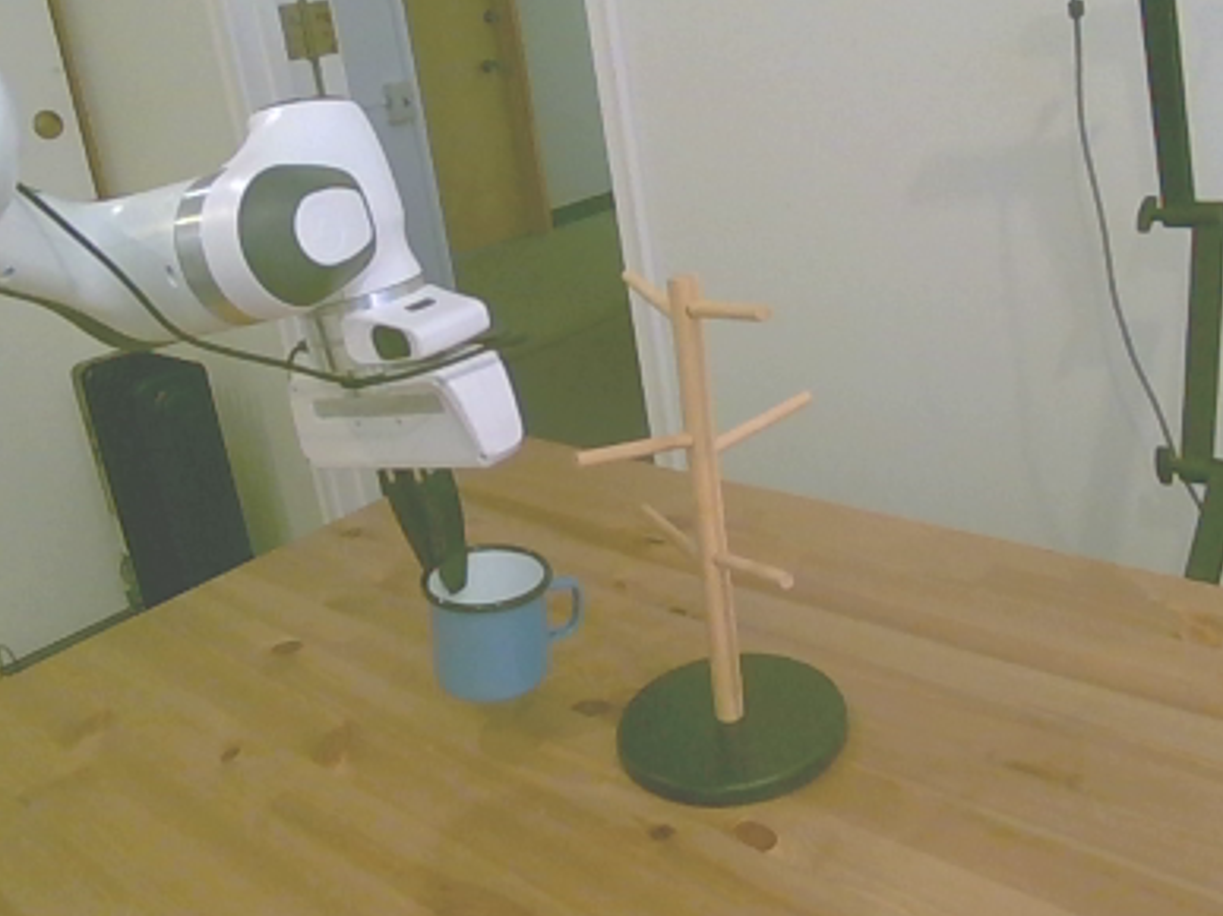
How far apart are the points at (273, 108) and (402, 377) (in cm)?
18.9
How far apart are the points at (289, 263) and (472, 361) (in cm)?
13.7
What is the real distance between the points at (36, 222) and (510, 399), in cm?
29.3
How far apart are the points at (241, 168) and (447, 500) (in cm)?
27.0
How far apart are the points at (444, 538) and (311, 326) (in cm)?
17.3
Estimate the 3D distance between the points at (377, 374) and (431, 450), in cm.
6.2
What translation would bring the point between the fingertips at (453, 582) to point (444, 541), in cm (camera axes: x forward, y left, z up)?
-2.2, 0.2, 3.3
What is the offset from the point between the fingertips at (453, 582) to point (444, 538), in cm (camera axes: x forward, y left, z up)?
-2.2, 0.2, 3.6
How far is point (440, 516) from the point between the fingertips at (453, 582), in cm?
5.8
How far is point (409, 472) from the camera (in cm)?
85.6
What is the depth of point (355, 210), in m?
0.76
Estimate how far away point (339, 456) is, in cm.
88.5
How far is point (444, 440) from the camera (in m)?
0.81
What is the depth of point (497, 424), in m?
0.80
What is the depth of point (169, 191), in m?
0.74
